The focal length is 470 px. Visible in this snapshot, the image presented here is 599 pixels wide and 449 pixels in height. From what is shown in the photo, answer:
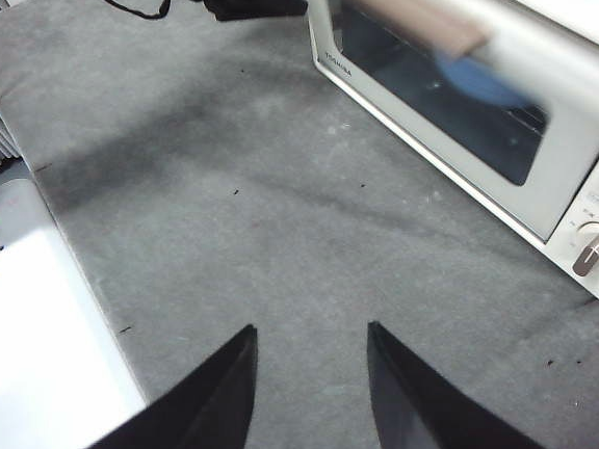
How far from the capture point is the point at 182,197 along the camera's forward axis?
0.465m

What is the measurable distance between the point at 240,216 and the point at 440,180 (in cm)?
19.2

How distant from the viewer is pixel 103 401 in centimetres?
36.5

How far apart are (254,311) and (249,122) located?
220 mm

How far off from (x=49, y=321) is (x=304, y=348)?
0.725 ft

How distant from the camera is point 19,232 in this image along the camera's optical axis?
0.463m

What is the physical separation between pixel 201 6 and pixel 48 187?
0.321 metres

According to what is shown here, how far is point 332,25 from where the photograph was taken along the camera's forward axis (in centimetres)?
45.5

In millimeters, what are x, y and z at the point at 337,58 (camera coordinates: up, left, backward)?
(171, -39, -484)

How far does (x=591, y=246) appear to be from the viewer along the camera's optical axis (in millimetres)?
287

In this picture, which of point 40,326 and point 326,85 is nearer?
point 40,326

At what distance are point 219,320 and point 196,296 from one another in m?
0.032

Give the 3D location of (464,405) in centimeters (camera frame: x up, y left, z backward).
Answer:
(-3.1, -2.8, -8.0)

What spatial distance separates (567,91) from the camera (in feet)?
0.863

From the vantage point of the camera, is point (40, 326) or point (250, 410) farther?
point (40, 326)

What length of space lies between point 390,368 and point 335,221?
0.337 m

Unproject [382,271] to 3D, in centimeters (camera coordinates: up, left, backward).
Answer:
(-4.0, -7.1, -39.8)

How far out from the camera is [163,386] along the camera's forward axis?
366 mm

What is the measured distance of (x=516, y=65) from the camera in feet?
0.928

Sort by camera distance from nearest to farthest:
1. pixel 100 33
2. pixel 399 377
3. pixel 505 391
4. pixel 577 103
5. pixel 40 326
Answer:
pixel 399 377, pixel 577 103, pixel 505 391, pixel 40 326, pixel 100 33

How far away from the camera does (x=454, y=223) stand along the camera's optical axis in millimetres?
413

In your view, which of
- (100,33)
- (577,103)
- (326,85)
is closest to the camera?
(577,103)

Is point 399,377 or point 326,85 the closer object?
point 399,377
